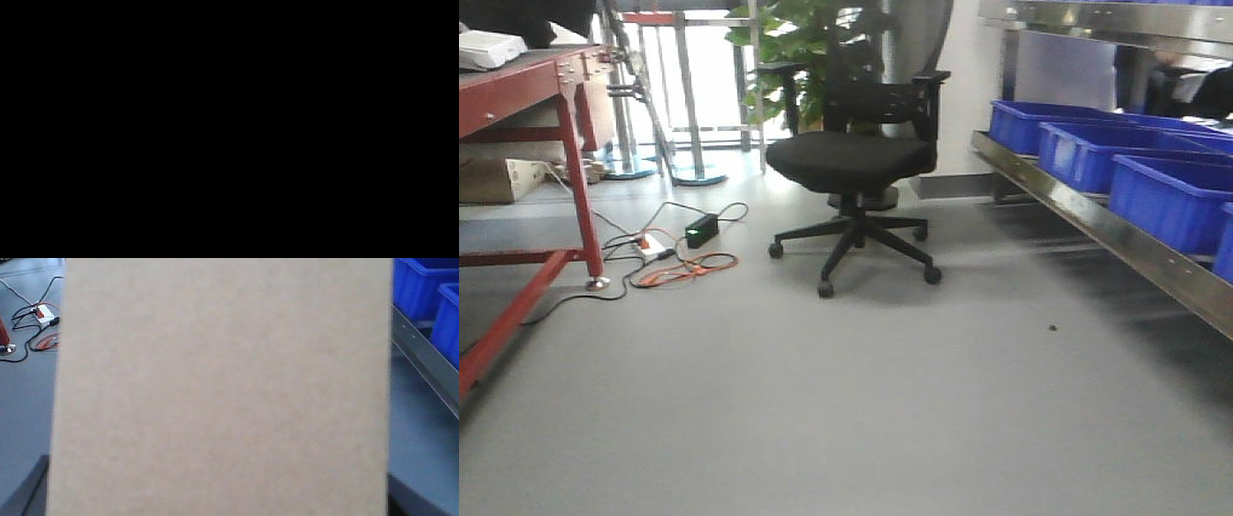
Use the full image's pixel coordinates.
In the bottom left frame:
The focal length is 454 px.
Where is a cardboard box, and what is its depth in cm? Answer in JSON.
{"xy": [222, 384], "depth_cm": 7.3}
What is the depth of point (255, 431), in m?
0.073
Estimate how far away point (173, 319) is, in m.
0.073
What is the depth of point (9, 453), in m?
1.413
